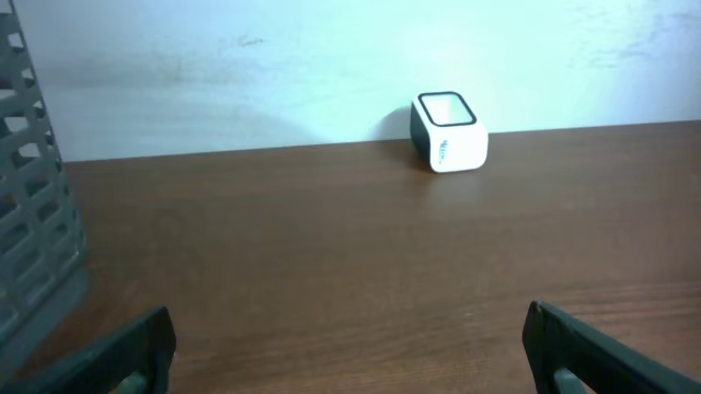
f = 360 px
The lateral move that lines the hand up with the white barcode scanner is 0.137 metres right.
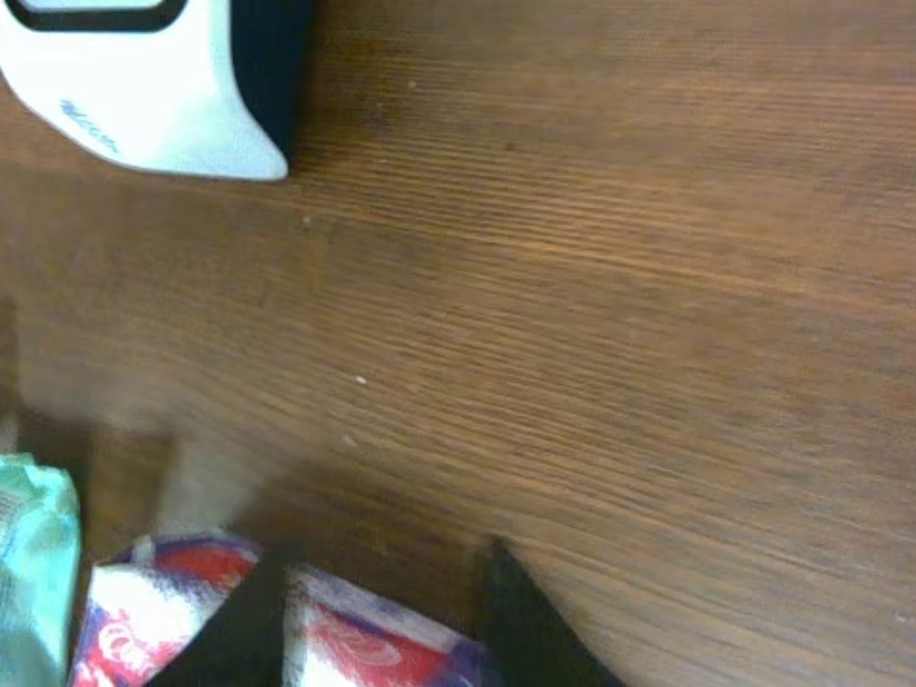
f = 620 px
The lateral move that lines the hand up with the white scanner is 0.062 metres left.
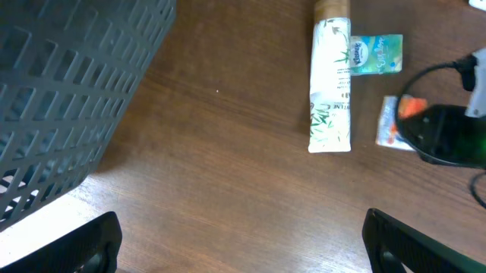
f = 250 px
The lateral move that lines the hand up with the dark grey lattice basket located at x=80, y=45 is 0.133 metres left.
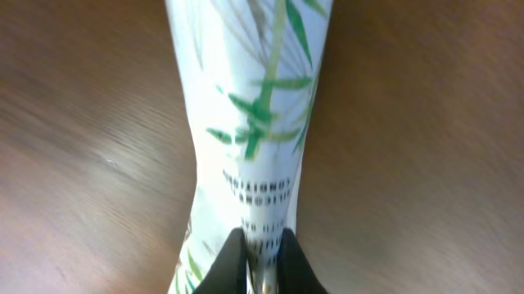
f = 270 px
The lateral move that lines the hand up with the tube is 0.004 metres left.
